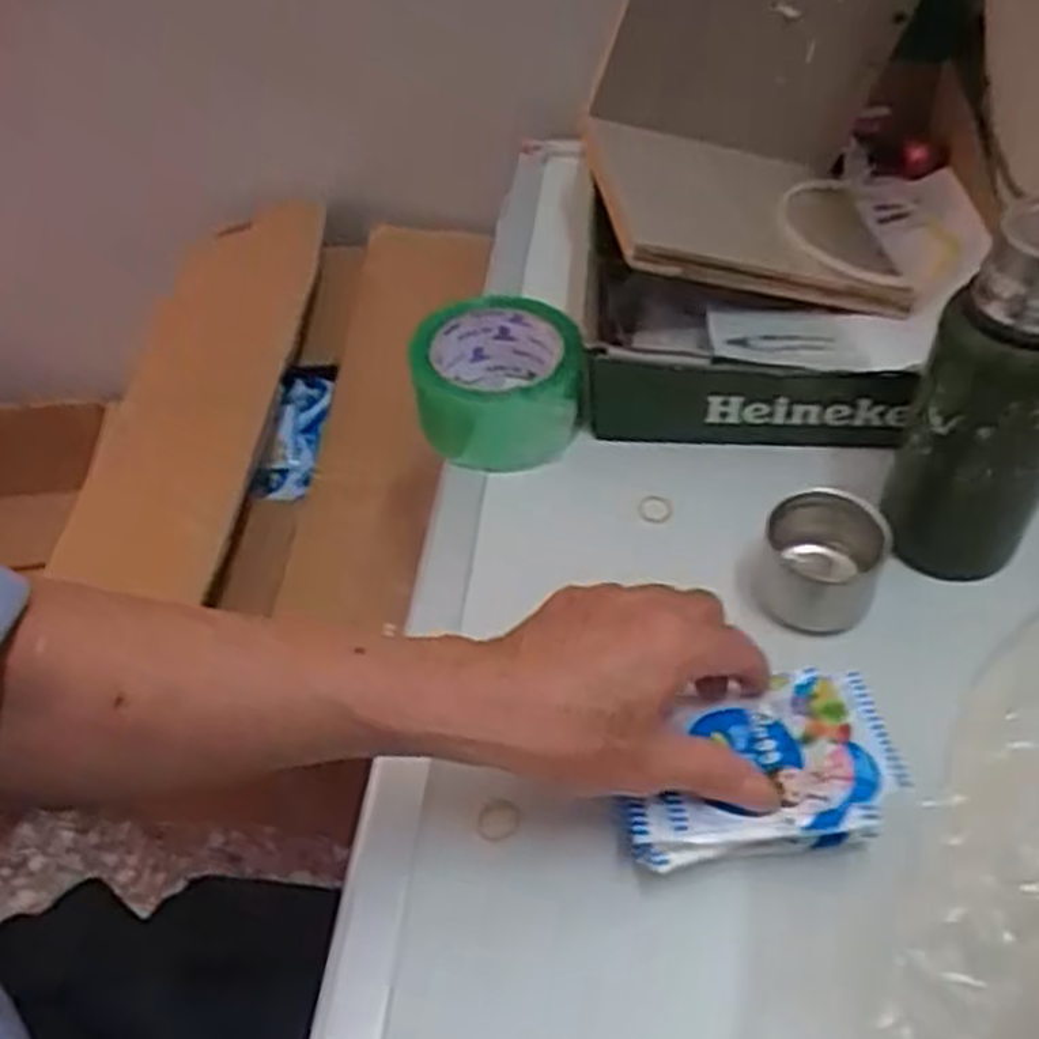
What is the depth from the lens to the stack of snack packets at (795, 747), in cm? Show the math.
Edges: (621, 812), (905, 765)
Physical size across the view ≈ 13.0 cm
Size in pixels = √((905 − 621)² + (812 − 765)²) = 288 px
Focal length ≈ 1020 px
Distance = focal length × physical size / size in pixels = 1020 × 13.0 / 288 = 46.0 cm
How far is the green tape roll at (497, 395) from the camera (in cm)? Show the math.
Edges: (495, 295), (495, 472)
Physical size across the view ≈ 11.1 cm
Size in pixels = 472 − 295 = 177 px
Distance = focal length × physical size / size in pixels = 1020 × 11.1 / 177 = 64.0 cm
